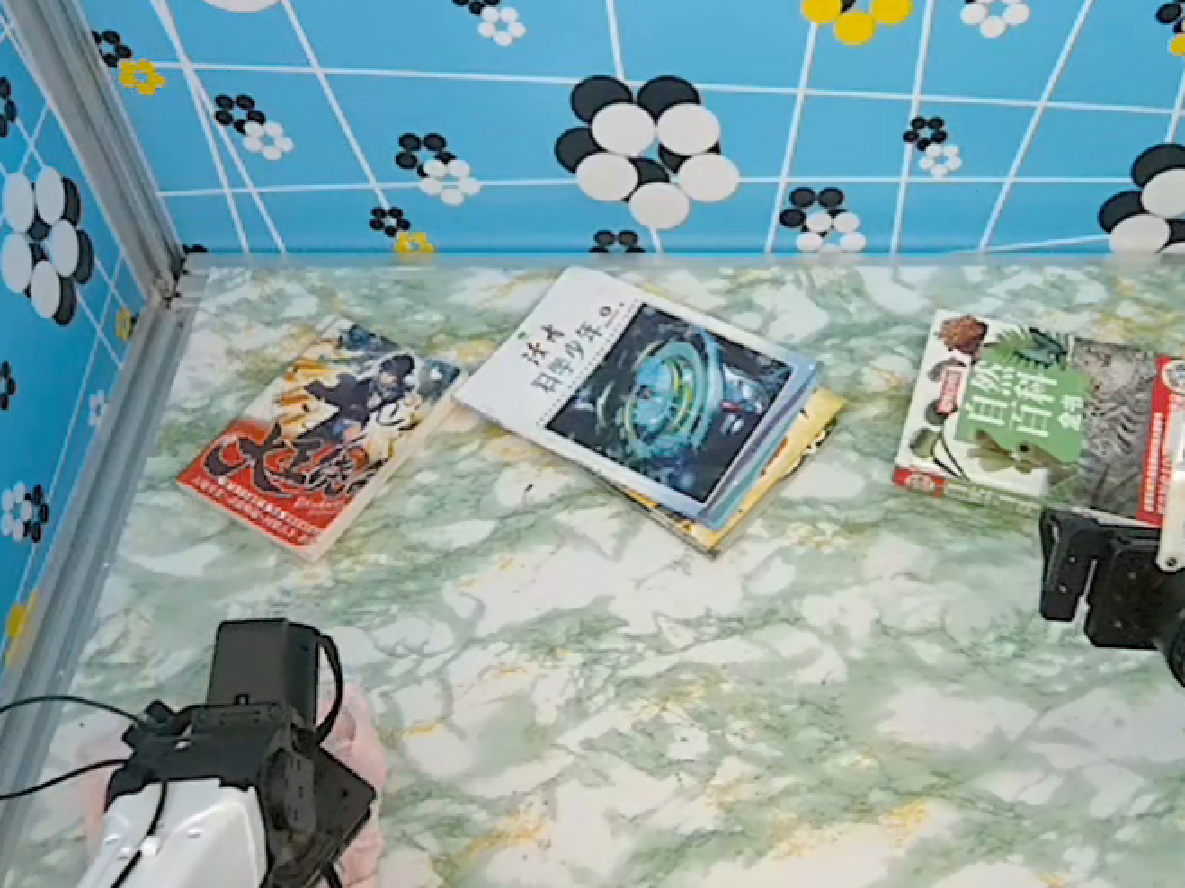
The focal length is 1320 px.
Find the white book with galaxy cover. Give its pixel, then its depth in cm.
(680, 408), 110.1 cm
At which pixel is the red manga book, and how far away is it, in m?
(326, 434), 1.085 m
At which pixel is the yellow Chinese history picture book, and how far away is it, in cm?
(709, 534), 102.8 cm
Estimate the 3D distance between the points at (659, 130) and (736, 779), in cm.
55.8
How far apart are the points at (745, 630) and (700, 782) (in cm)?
12.1
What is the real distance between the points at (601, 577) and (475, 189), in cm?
39.8
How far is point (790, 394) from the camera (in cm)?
111.0
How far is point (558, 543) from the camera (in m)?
1.037
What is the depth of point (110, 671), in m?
0.970
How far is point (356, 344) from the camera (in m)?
1.149
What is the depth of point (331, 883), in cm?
75.2
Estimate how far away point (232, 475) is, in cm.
106.0
